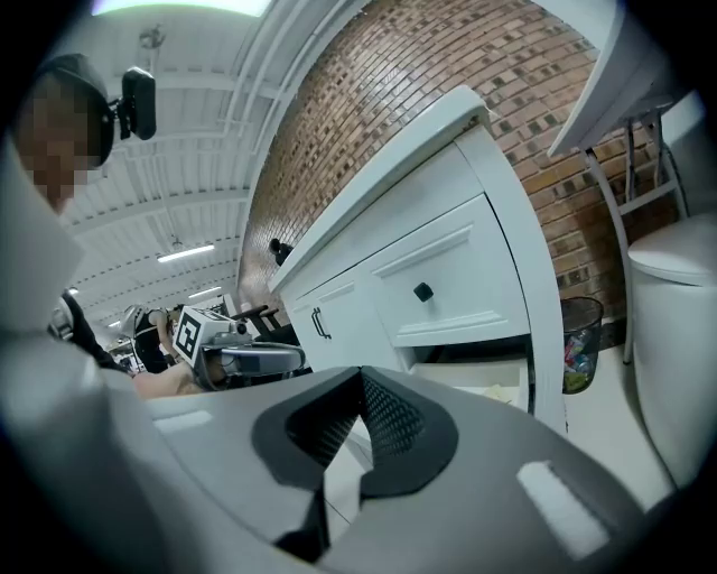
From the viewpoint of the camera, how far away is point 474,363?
29.4cm

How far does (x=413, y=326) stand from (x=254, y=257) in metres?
3.09

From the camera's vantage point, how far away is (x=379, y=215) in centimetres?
32.8

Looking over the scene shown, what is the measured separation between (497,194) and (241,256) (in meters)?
4.52

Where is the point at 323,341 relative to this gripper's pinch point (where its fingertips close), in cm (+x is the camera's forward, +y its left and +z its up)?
(55.0, 14.1, -17.4)

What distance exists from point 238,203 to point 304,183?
2.30 meters

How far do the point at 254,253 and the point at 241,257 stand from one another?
1.39m

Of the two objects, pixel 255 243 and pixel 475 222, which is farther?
pixel 255 243

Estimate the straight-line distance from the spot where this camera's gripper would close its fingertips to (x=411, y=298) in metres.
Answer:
0.25

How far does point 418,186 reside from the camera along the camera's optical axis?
0.26m

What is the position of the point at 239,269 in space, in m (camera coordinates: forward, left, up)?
(3.819, 3.108, 0.399)

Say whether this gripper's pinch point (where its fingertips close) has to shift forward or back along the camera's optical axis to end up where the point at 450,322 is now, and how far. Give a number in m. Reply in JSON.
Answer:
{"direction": "forward", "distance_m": 0.174}

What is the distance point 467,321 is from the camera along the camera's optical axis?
25.7cm

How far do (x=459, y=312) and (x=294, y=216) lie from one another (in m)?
1.55

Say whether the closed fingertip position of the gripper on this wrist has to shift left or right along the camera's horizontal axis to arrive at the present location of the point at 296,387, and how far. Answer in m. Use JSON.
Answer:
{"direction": "left", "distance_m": 0.022}

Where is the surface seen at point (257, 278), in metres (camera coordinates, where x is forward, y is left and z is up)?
(2.906, 1.936, 0.123)

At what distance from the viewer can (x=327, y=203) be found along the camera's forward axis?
1.08 m

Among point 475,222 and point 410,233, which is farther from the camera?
point 410,233

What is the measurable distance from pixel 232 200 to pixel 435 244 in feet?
10.71

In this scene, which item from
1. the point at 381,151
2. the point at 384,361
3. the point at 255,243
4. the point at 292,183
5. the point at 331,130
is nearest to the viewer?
the point at 381,151

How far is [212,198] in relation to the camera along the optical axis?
2031mm

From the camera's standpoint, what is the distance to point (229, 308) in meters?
3.43

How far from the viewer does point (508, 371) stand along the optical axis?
0.24m

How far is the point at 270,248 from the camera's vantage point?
1130 mm

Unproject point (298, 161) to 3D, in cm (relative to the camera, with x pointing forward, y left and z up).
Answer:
(118.7, 51.2, 102.8)

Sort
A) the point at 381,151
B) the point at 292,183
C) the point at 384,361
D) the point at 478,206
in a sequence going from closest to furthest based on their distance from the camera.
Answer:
the point at 478,206, the point at 381,151, the point at 384,361, the point at 292,183

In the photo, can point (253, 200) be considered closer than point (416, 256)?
No
